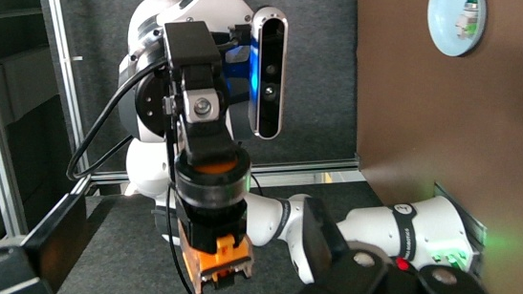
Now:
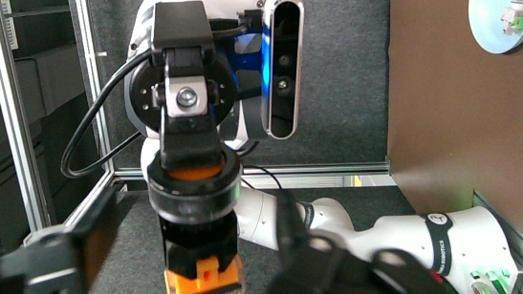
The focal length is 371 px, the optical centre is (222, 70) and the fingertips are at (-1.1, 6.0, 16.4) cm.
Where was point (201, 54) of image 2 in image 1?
[211, 70]
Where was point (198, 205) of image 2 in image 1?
[220, 193]
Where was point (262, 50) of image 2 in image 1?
[250, 60]
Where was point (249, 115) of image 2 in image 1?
[235, 118]
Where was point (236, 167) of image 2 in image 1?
[247, 163]
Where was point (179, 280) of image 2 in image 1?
[201, 255]
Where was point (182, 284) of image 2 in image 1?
[203, 259]
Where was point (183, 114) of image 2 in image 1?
[199, 120]
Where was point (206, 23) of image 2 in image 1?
[212, 42]
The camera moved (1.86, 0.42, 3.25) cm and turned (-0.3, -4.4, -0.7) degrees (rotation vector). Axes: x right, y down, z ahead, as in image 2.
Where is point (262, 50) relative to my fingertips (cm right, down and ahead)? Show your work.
In image 1: (250, 60)
Lens distortion: small
Corrected for the turn = (250, 60) rotated by (0.3, 4.4, 0.7) degrees = (279, 58)
Disparity in x = 279 − 262 = 17 px
Pixels from centre = 279 − 222 = 57 px
Depth = (focal length × move right − pixels from centre × move ahead) ÷ disparity = (371 × 1.86 − 57 × 3.25) ÷ 17 = (690.06 − 185.25) ÷ 17 = 504.81 ÷ 17 = 29.7 cm
Right of the camera = (x − centre x) × depth ÷ focal length = (262 − 222) × 29.7 ÷ 371 = 3.2 cm
Down from the camera = (y − centre y) × depth ÷ focal length = (50 − 70) × 29.7 ÷ 371 = -1.6 cm
Offset = (right, down, depth) − fingertips = (3.2, -1.6, 29.7) − (-1.1, 6.0, 16.4) = (4.3, -7.6, 13.3) cm
Between the fingers? no
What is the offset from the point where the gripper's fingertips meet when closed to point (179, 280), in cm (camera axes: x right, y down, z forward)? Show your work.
In image 1: (201, 255)
Lens distortion: small
Corrected for the turn = (201, 255) rotated by (0.3, 4.4, 0.7) degrees = (227, 252)
Disparity in x = 227 − 179 = 48 px
Pixels from centre = 227 − 222 = 5 px
Depth = (focal length × move right − pixels from centre × move ahead) ÷ disparity = (371 × 1.86 − 5 × 3.25) ÷ 48 = (690.06 − 16.25) ÷ 48 = 673.81 ÷ 48 = 14.0 cm
Right of the camera = (x − centre x) × depth ÷ focal length = (179 − 222) × 14.0 ÷ 371 = -1.6 cm
Down from the camera = (y − centre y) × depth ÷ focal length = (280 − 70) × 14.0 ÷ 371 = 7.9 cm
Offset = (right, down, depth) − fingertips = (-1.6, 7.9, 14.0) − (-1.1, 6.0, 16.4) = (-0.5, 1.9, -2.4) cm
Between the fingers? maybe
